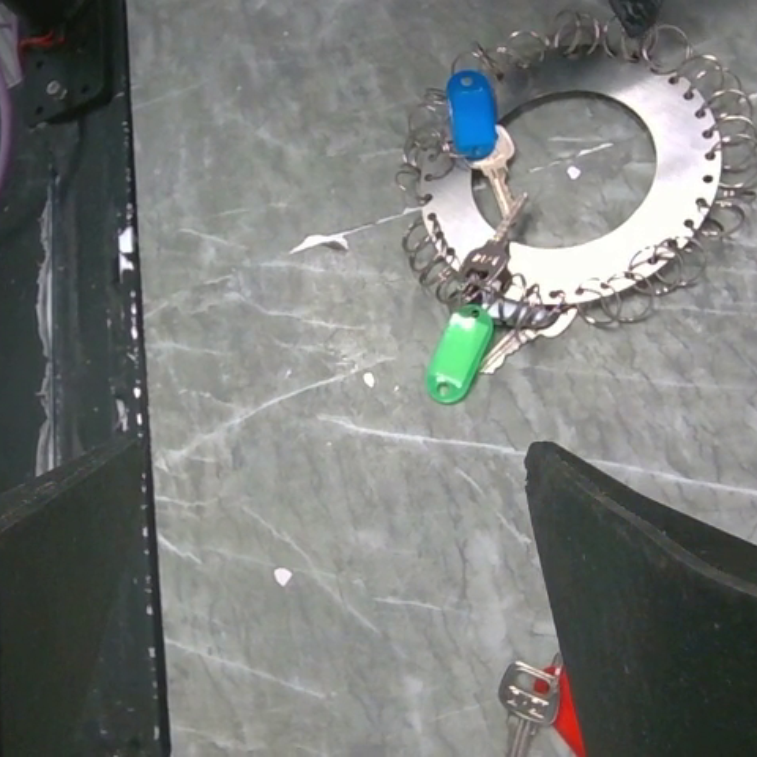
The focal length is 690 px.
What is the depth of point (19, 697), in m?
0.098
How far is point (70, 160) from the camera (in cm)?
46.6
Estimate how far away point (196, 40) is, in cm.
45.2
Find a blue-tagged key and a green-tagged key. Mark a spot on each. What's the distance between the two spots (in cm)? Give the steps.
Blue-tagged key: at (469, 90), depth ≈ 34.6 cm
Green-tagged key: at (456, 363), depth ≈ 32.6 cm
Offset across the image ≈ 13.9 cm
Depth offset = 34.6 - 32.6 = 2.0 cm
Straight-line distance = √(offset across the image² + depth offset²) = √(13.9² + 2.0²) = 14.0 cm
